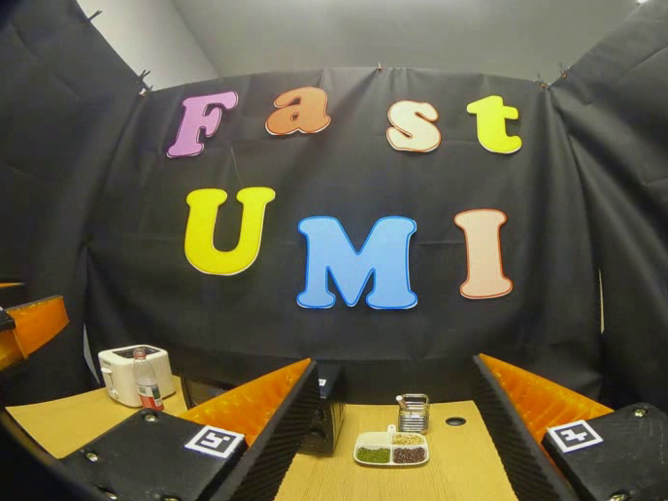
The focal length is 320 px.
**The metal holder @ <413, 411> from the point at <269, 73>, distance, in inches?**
52.3 inches

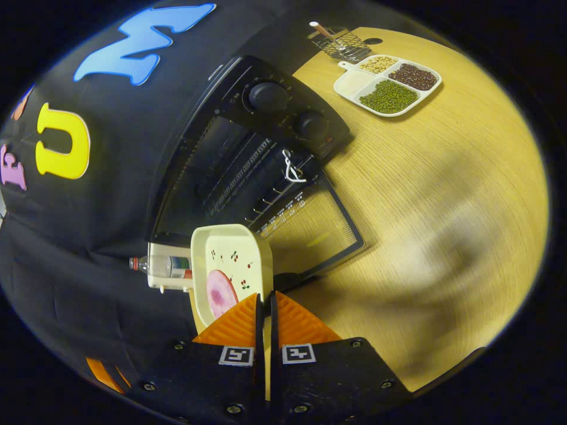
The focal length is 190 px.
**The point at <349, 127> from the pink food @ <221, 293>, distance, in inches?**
11.7 inches

